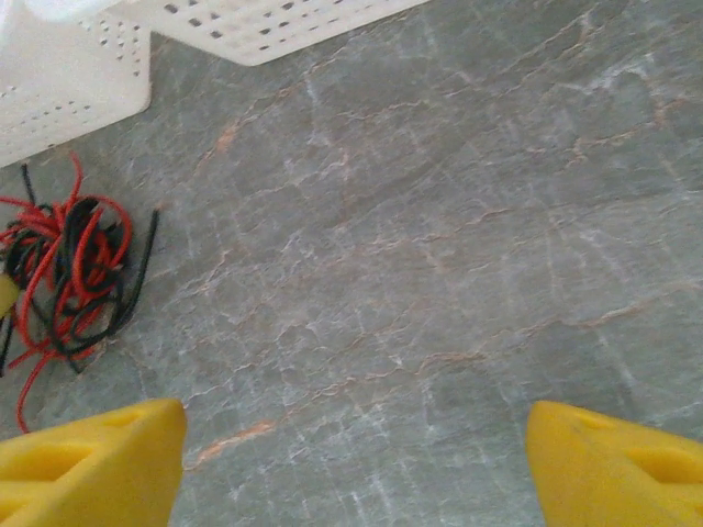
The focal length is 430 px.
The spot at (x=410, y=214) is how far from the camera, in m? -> 0.20
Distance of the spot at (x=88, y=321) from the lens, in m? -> 0.28
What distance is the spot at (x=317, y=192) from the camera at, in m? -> 0.23
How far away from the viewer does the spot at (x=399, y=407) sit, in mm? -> 191
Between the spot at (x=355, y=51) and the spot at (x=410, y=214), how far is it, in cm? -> 10
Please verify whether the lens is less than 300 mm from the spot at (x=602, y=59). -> yes
